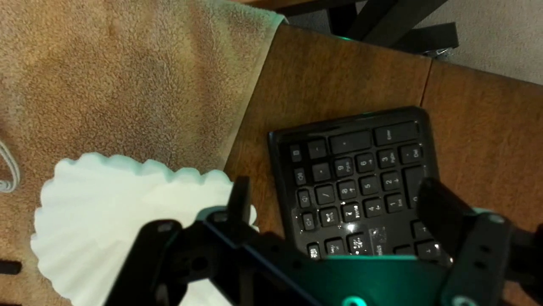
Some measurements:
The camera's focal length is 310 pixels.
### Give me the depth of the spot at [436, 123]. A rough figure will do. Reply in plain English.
In this image, the depth of the spot at [436, 123] is roughly 27 centimetres.

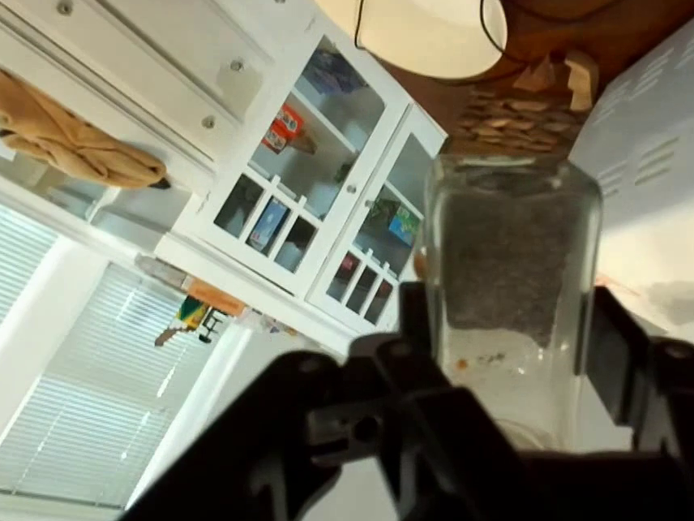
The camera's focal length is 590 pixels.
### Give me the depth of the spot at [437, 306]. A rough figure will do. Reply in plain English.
In this image, the depth of the spot at [437, 306] is roughly 15 centimetres.

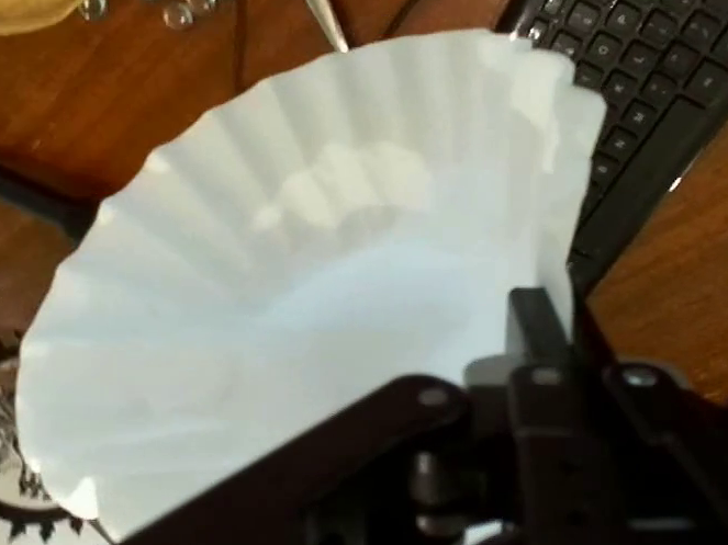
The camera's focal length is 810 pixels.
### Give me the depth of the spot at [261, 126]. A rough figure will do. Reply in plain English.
In this image, the depth of the spot at [261, 126] is roughly 20 centimetres.

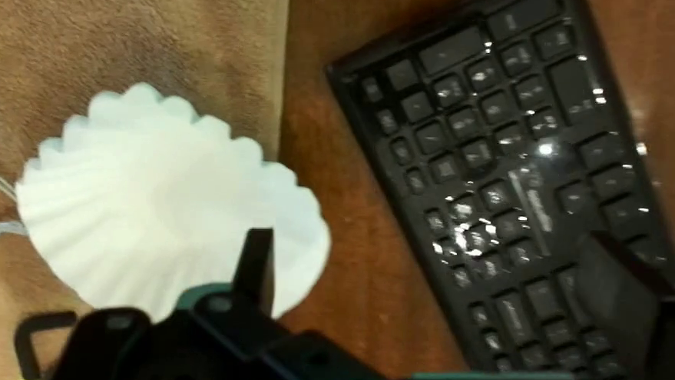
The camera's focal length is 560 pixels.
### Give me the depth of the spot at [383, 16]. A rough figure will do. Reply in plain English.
In this image, the depth of the spot at [383, 16] is roughly 32 centimetres.

